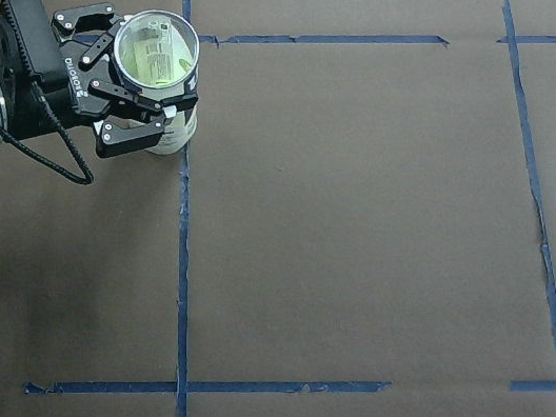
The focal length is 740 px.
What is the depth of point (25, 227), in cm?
81.7
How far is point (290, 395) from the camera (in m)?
0.76
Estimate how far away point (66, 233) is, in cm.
81.2
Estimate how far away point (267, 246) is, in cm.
81.2
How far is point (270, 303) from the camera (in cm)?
79.0
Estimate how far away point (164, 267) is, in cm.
79.7
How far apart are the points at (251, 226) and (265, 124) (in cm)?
12.2
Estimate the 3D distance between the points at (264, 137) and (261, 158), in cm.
2.6
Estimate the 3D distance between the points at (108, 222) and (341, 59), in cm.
33.9
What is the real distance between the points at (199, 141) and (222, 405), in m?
0.29
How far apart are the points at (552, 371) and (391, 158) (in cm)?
27.5
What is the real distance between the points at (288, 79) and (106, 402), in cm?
41.5
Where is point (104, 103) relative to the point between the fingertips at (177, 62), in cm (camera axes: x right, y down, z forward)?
-6.2, 4.1, -5.5
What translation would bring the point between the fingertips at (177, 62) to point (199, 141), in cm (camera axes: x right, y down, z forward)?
2.0, 7.8, 15.2
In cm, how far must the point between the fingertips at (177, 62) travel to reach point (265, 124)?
19.5
